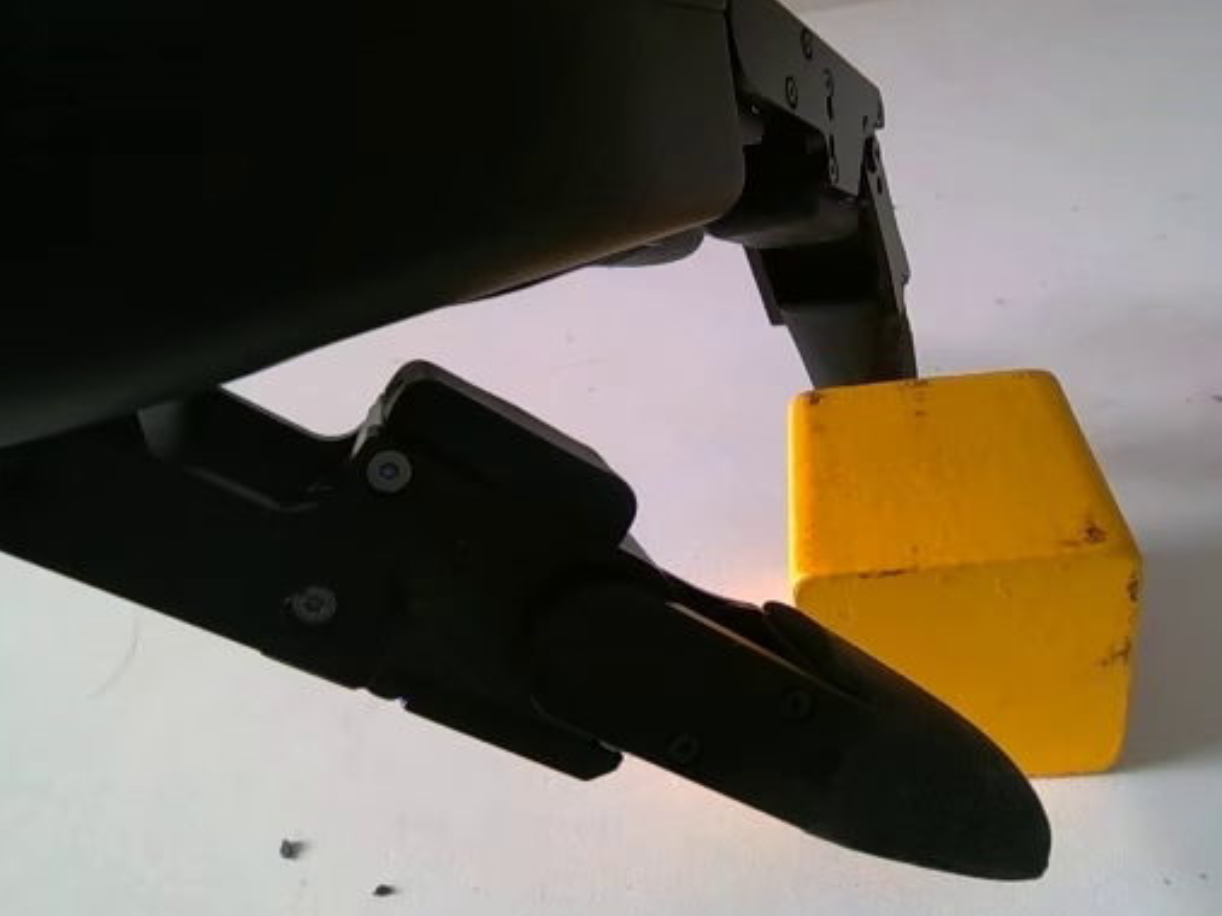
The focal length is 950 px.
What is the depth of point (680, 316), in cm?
29.6
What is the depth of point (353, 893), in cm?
15.7
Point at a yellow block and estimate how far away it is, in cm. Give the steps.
Pixel: (962, 538)
Opposite edges: (794, 573), (1138, 573)
Size in the image = 1138 - 794 = 344 px
Actual size ≈ 4.6 cm
Distance = focal length × actual size / size in the image = 950 × 4.6 / 344 = 12.7 cm
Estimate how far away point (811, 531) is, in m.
0.136
